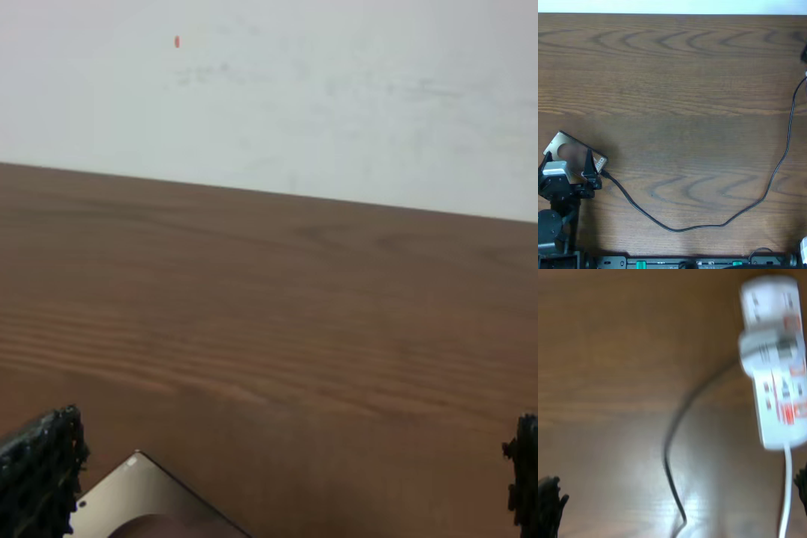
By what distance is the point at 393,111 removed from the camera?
1.808 ft

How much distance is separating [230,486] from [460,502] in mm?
129

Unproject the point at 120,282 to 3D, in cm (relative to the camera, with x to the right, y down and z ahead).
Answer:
(-12.7, 1.2, 43.2)

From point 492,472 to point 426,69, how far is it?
42.4 cm

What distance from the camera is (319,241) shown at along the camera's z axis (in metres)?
0.519

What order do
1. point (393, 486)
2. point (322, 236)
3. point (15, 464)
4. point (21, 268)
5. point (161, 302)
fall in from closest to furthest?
point (15, 464) < point (393, 486) < point (161, 302) < point (21, 268) < point (322, 236)

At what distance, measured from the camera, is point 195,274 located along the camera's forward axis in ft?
1.477

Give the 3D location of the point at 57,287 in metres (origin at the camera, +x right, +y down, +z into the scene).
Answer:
(-0.176, 0.016, 0.420)

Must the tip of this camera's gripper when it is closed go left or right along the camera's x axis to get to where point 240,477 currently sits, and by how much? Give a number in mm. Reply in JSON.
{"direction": "left", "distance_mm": 23}

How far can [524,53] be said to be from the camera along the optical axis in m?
0.502

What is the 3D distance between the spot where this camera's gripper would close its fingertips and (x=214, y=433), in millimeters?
217

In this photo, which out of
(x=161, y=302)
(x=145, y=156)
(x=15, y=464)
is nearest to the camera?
(x=15, y=464)

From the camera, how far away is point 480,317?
0.415m

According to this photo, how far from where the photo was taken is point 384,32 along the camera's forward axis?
0.511m

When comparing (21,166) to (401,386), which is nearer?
(401,386)

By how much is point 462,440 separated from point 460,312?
14.5 centimetres

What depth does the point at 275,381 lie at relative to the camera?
0.338m

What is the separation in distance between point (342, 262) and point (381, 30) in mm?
255

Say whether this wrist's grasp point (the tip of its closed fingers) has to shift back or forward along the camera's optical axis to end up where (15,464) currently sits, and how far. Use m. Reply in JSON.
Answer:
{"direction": "back", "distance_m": 0.018}

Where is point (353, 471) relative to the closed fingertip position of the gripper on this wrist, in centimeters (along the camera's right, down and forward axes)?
(4.2, 8.4, 18.4)

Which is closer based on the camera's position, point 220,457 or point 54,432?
point 54,432

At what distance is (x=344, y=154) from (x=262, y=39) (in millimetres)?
159

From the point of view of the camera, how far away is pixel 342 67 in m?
0.535

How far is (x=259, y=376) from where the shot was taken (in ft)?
1.121

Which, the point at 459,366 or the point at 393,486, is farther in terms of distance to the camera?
the point at 459,366

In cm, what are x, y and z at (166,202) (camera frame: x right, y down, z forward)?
(-11.8, -7.8, 57.8)

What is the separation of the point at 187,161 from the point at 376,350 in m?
0.364
